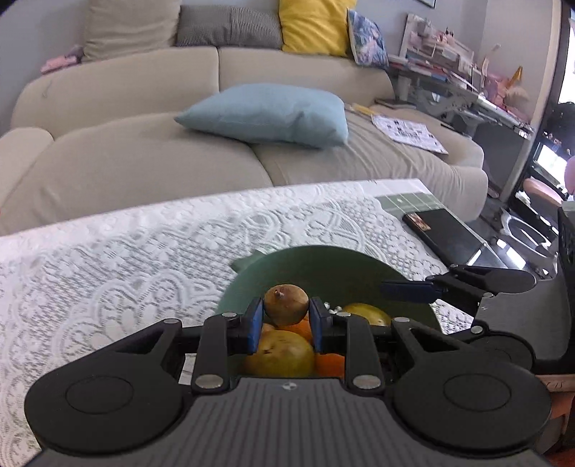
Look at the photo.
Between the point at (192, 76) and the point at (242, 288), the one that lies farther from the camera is the point at (192, 76).
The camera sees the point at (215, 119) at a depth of 24 inches.
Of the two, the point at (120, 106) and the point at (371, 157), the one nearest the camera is the point at (371, 157).
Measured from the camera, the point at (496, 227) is 51 inches away.
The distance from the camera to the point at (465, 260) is 16 inches.
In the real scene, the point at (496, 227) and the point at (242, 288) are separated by 68 inches, point to point.
